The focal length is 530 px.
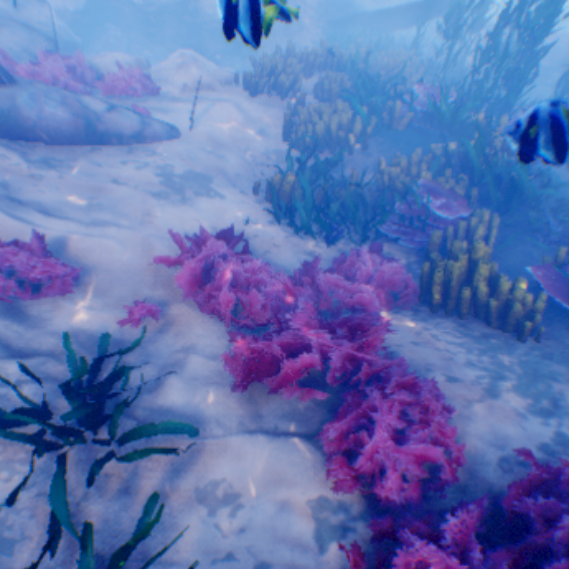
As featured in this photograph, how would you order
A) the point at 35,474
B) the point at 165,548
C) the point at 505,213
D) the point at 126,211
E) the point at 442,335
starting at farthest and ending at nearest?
the point at 505,213, the point at 126,211, the point at 442,335, the point at 35,474, the point at 165,548

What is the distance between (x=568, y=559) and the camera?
323cm

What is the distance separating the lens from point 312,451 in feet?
14.8

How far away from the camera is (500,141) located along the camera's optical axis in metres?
10.1

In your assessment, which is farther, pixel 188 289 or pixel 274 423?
pixel 188 289

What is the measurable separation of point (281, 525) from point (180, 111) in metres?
9.67

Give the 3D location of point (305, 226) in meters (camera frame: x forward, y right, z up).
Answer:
(8.43, 0.31, 0.86)

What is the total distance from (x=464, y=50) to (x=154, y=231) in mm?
14200

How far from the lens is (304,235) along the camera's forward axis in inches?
345

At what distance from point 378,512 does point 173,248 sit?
4607 millimetres

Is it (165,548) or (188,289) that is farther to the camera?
(188,289)

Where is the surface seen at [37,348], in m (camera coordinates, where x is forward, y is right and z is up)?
(5.20, -2.54, -0.67)

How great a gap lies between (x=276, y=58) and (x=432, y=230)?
7082mm

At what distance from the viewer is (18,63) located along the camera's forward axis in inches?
421

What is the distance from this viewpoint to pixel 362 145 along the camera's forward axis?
1151 cm

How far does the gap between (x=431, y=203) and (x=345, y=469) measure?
5426 millimetres

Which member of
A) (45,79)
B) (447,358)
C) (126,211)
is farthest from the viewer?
(45,79)

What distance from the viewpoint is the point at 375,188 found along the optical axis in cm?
1049

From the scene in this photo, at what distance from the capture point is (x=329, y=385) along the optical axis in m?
5.22

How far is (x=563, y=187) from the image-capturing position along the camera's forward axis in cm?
931

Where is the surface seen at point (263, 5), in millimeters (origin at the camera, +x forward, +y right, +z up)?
(3934, -167, 1927)

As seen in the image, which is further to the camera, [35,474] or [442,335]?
[442,335]

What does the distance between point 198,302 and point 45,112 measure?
5.05 metres
